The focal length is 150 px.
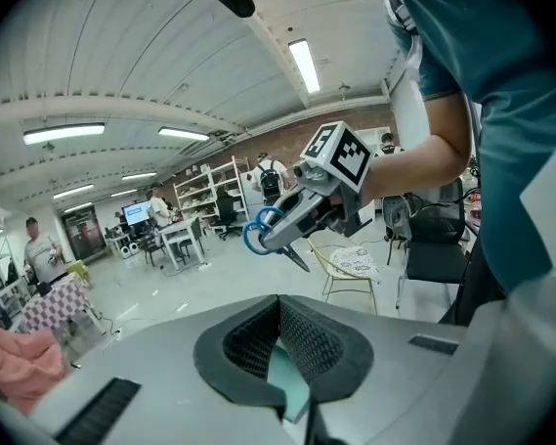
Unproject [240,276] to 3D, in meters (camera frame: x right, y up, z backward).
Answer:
(-0.548, -0.795, -2.074)

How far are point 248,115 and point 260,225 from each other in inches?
172.28

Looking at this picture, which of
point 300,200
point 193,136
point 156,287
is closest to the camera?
point 300,200

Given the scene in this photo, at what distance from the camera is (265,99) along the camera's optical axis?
9.146 feet

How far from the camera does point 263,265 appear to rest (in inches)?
90.17

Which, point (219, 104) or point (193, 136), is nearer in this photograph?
point (219, 104)

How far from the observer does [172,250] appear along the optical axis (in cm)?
276.6

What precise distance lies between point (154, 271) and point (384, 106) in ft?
22.153

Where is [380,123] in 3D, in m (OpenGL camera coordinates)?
(2.602, 2.510, -2.910)

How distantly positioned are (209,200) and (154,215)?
2263 mm

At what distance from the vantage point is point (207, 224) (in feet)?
16.166

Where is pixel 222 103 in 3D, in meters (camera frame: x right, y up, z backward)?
(-1.180, 2.554, -2.547)

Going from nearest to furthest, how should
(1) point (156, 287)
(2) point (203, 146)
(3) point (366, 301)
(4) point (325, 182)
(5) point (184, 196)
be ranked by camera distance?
(4) point (325, 182)
(3) point (366, 301)
(1) point (156, 287)
(2) point (203, 146)
(5) point (184, 196)

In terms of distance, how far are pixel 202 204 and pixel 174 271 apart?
3.087m

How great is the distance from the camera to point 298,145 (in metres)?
3.806

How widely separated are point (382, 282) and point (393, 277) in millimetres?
164

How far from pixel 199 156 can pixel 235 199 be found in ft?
7.609

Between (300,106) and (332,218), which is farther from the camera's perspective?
(300,106)

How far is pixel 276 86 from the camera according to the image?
2.374 meters

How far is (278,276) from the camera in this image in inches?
76.59

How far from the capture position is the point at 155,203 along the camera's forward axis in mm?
2474

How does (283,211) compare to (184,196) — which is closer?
(283,211)

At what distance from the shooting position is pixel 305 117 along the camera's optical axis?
342.8cm
